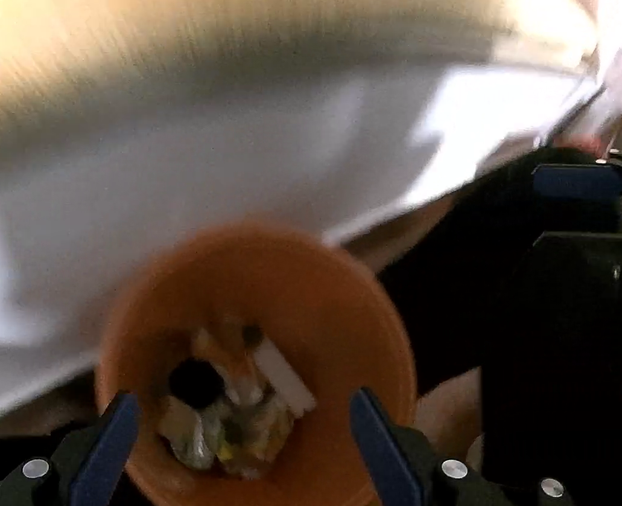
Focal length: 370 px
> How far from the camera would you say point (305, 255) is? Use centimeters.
Estimated at 31.2 centimeters.
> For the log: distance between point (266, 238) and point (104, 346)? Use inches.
That's roughly 5.8 inches.
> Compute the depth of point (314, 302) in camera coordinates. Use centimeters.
It's roughly 36.2 centimeters from the lens.
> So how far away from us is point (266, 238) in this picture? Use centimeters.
About 29.4 centimeters.
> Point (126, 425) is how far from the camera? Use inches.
It's 3.4 inches away.
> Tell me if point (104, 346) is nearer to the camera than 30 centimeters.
Yep
